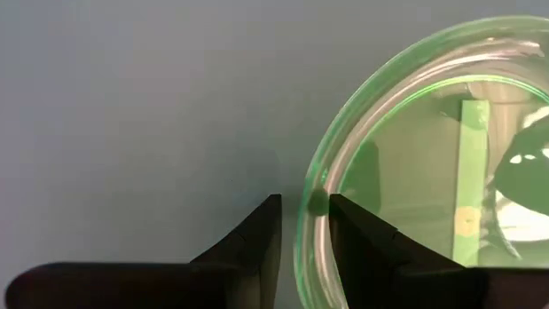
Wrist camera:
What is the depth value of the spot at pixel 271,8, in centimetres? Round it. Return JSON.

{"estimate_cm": 11}

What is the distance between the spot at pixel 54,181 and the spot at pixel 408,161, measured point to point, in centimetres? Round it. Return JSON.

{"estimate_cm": 14}

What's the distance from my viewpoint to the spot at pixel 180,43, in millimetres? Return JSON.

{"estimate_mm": 104}

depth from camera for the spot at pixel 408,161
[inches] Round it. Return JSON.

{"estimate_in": 5}

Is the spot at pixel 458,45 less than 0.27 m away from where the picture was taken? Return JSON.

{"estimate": true}

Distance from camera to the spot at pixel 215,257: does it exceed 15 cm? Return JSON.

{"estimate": false}

